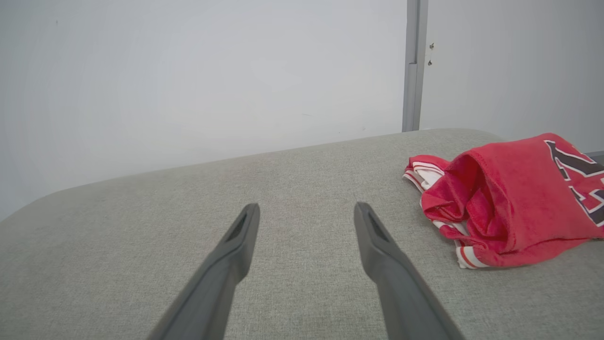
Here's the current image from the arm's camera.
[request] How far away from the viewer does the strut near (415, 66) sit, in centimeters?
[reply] 62.2
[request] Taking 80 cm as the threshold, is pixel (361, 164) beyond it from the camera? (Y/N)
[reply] N
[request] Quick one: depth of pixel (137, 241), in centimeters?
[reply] 30.4
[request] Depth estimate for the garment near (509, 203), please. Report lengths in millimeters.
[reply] 193
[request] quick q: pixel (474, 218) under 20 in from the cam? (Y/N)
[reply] Y
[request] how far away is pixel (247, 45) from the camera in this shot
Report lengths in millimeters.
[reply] 546
